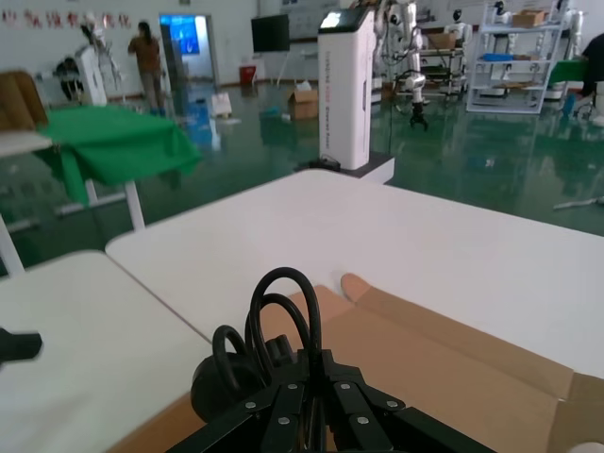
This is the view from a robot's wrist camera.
Camera distance of the spot at (70, 241)?
Answer: About 235 cm
Tell me the distance from the viewpoint to the spot at (120, 215).
Answer: About 269 cm
The spot at (505, 27) is it farther from camera than the spot at (85, 417)?
Answer: Yes
Give me the depth of the spot at (557, 387).
Answer: About 34 cm
